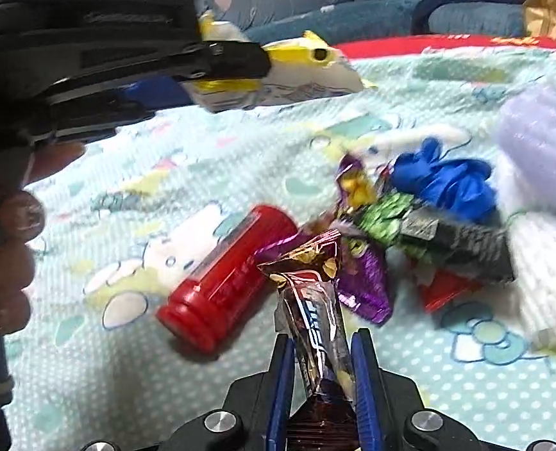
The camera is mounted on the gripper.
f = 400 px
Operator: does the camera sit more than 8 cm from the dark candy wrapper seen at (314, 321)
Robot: Yes
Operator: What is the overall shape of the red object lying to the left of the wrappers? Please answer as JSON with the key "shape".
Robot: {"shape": "cylindrical"}
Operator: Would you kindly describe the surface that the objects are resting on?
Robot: They are resting on a pale green fabric with white dots and cartoon-like patterns.
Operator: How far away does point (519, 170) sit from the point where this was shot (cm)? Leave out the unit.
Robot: 16.2
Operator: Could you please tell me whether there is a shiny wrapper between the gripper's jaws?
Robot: Yes, a shiny wrapper is between the gripper's jaws.
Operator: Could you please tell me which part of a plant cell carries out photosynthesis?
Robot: The chloroplast
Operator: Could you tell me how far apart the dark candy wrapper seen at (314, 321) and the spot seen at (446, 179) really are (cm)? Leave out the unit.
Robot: 13.5
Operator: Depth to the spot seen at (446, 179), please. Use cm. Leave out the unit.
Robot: 20.6
